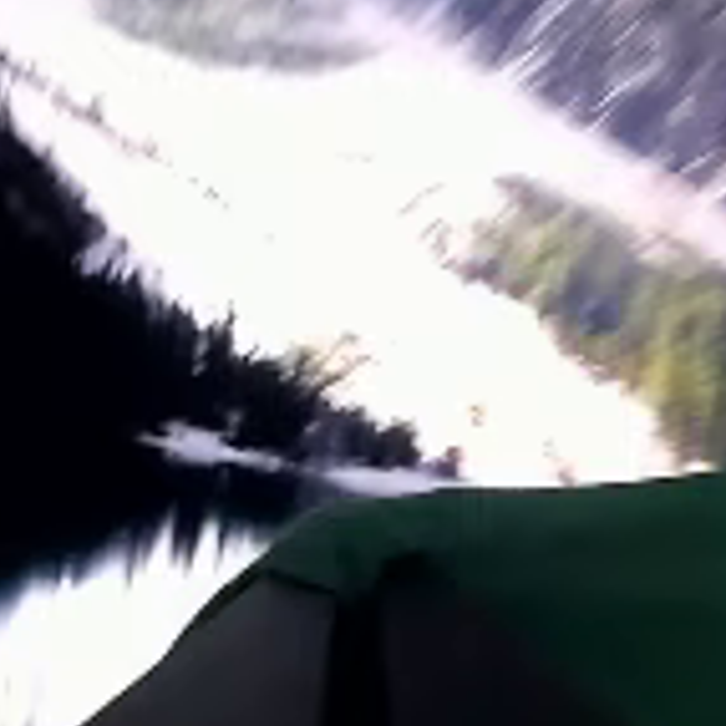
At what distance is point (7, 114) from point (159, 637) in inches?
6.77

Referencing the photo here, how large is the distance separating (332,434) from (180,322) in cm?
6.1

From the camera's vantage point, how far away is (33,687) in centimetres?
35.7

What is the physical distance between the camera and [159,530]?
0.376 meters

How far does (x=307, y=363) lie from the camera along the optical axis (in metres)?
0.403

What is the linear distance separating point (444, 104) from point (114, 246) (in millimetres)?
132

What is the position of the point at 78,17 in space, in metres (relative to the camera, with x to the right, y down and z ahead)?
(-0.094, -0.114, 0.401)

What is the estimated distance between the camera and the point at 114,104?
399 millimetres

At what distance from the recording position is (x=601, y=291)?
1.456 feet

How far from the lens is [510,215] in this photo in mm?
438

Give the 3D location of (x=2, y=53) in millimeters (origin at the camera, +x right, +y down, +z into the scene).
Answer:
(-116, -100, 391)

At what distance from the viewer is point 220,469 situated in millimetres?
386

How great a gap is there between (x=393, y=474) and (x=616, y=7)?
0.205 m

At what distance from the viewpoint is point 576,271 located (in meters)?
0.442

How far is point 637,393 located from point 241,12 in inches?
7.63

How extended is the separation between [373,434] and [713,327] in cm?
14.1

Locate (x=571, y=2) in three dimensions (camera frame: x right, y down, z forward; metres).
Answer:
(0.079, -0.137, 0.464)

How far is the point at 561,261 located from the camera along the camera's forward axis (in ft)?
1.447
